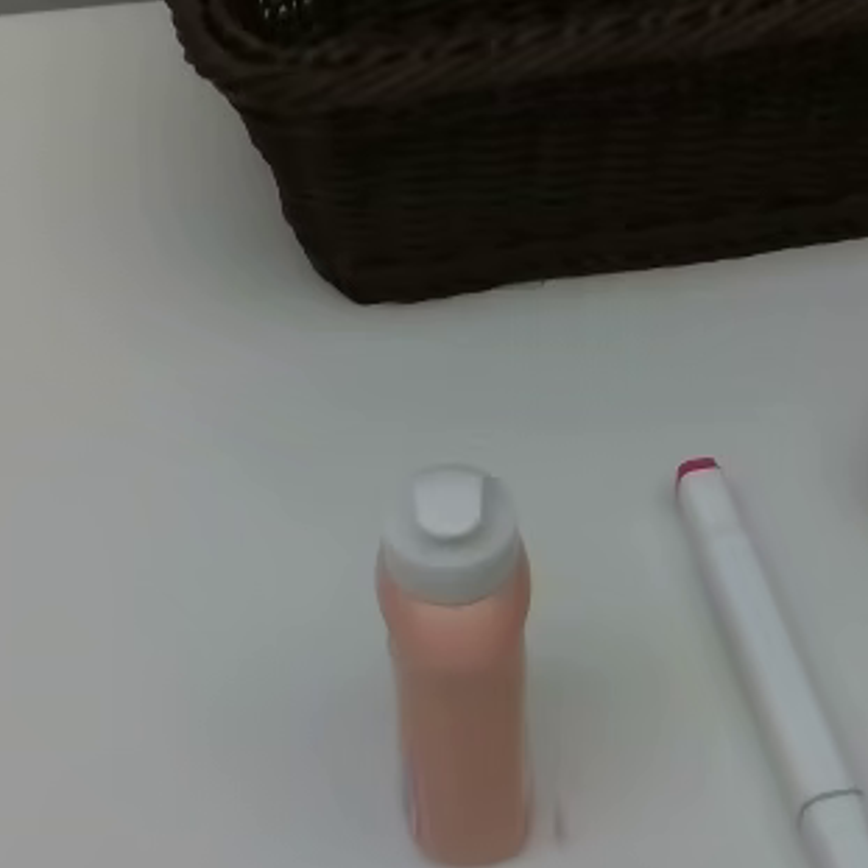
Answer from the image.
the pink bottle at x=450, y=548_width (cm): 2.8
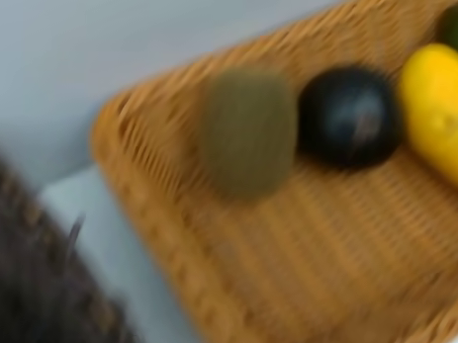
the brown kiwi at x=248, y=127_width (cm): 5.5
